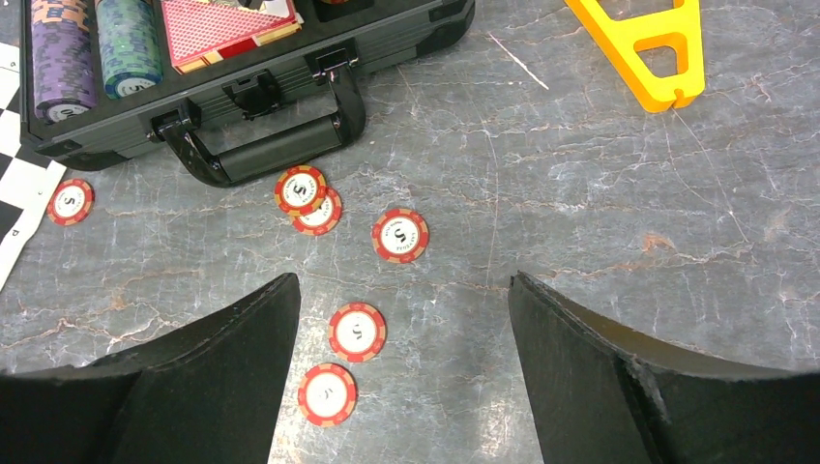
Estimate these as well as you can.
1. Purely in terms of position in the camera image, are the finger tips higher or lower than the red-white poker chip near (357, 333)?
higher
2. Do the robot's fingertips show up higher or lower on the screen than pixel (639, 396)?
higher
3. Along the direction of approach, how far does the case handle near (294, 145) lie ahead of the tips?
16.0 cm
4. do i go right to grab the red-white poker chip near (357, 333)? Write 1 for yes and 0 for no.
0
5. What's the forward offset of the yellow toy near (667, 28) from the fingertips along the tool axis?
21.9 cm
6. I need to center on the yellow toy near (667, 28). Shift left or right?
right
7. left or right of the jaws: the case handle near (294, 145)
left
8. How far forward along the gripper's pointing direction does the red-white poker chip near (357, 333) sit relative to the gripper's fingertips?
4.4 cm
